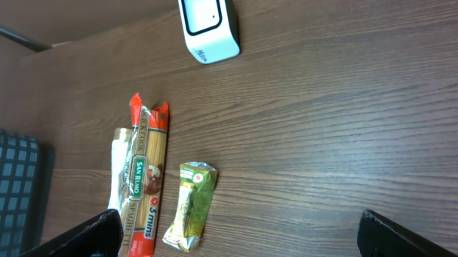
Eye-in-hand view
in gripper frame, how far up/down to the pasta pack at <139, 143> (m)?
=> down 0.13 m
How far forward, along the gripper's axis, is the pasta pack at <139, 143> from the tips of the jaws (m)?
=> about 0.33 m
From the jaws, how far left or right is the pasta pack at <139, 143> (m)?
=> left 0.18 m
